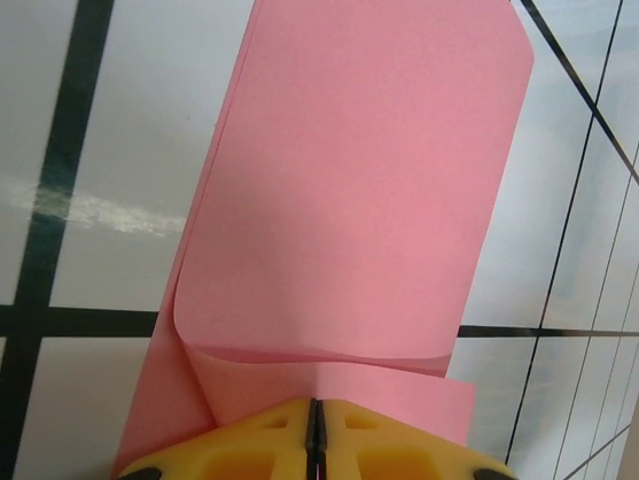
Input: The spot at pixel <610, 412> — depth? Give it in inches. Number only.
Output: 14.9
Input: Please compute the straight-line distance between the spot at pixel <610, 412> and the spot at pixel <213, 312>. Give it in inches. Number only.
Output: 16.7
Input: What is the depth value of the spot at pixel <140, 260>? Give it in inches. Number only.
Output: 2.5
Input: the depth at the spot at pixel <213, 312>? Give it in inches. Number only.
Output: 2.9
